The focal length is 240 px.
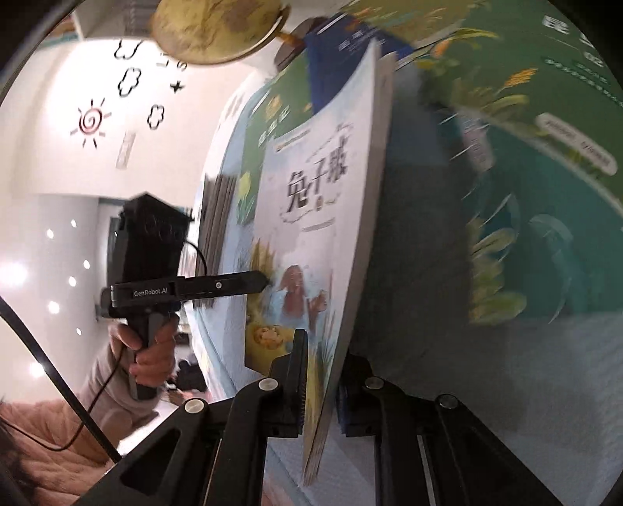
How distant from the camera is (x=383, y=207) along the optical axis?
139 mm

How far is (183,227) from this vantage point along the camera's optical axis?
0.782 feet

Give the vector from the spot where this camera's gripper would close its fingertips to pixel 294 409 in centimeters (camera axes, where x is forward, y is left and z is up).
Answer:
(-6.1, 0.7, -0.6)

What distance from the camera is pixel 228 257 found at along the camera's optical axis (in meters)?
0.342

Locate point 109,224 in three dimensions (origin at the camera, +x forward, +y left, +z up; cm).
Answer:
(282.7, 334.9, 81.8)

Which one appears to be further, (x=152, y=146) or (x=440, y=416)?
(x=152, y=146)

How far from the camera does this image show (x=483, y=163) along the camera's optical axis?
0.085m

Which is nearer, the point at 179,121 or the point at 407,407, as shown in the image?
the point at 407,407

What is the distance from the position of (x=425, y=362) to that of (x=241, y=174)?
14.05 inches

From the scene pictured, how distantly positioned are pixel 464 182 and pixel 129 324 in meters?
0.304

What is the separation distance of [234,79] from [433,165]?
1.846 m

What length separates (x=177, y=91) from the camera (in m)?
1.065

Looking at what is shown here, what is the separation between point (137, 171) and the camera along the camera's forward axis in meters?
1.131

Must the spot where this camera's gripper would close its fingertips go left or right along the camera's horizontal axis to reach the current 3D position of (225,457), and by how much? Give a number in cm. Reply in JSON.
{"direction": "left", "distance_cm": 2.2}

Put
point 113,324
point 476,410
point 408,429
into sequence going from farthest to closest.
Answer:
point 113,324, point 476,410, point 408,429

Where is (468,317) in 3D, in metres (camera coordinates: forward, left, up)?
(0.093, -0.071, -0.020)

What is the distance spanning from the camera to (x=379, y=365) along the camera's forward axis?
0.131 m

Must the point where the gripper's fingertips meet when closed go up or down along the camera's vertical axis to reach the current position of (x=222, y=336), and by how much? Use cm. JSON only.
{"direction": "down", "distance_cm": 6.3}

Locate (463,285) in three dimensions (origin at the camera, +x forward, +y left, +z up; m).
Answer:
(0.096, -0.070, -0.005)

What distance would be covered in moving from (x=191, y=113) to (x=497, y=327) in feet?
5.885

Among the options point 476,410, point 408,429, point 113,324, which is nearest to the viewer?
point 408,429

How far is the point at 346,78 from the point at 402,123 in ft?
0.300

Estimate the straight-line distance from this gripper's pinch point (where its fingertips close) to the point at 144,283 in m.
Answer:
0.151

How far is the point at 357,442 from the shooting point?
5.13 inches

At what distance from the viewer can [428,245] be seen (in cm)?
11.3

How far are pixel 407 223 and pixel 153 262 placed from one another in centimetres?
22.0
